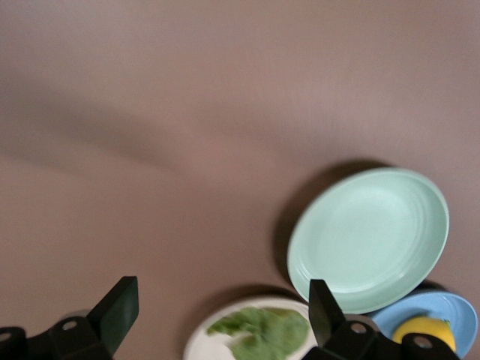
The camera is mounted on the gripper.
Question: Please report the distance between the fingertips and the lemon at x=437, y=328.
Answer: 0.389 m.

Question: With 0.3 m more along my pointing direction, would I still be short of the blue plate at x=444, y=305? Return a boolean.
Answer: False

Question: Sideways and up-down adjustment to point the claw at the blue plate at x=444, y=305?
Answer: Right by 0.301 m, then down by 0.136 m.

